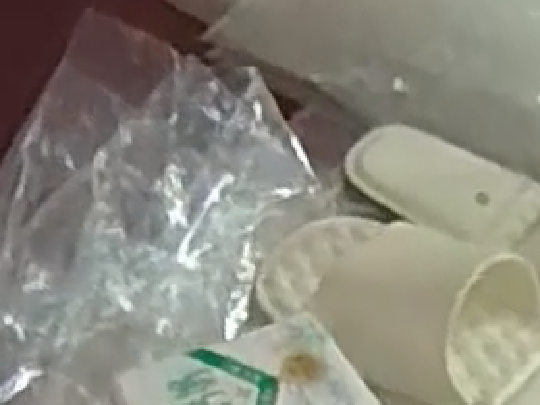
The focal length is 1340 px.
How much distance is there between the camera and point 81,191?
0.69 meters

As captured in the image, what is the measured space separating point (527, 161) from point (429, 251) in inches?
5.13

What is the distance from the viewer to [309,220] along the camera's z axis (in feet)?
2.34

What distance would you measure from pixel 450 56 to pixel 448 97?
0.02 meters

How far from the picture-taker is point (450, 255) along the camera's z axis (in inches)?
26.19

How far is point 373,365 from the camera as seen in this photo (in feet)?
2.13

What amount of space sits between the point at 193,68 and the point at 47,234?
122mm

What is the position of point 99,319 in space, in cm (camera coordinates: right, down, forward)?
(-8.4, 5.8, 65.9)

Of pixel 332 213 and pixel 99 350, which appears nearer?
pixel 99 350

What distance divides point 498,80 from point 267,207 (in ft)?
0.51

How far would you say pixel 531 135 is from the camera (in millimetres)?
766

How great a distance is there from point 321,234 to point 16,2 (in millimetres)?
264

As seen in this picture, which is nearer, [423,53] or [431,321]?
[431,321]

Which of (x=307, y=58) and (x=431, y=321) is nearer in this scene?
(x=431, y=321)

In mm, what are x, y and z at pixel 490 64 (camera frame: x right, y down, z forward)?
(123, -77, 758)

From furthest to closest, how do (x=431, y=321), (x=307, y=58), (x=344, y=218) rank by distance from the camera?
(x=307, y=58) → (x=344, y=218) → (x=431, y=321)

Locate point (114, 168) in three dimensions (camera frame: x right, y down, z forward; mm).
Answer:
(-81, -18, 696)

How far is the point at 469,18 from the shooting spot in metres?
0.76

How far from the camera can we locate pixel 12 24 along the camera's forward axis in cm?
83.5

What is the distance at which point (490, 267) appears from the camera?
64.6 cm

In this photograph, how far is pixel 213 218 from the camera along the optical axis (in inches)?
27.65

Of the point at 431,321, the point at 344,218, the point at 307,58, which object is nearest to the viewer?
the point at 431,321

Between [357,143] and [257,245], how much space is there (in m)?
0.09
